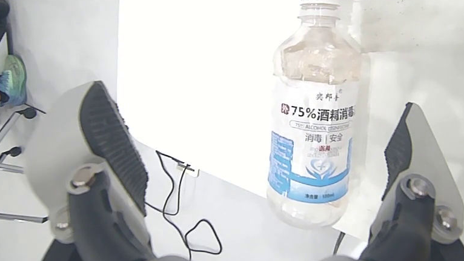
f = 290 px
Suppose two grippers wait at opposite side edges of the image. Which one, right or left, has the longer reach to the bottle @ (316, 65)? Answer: Left
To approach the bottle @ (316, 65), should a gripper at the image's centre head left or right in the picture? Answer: Right
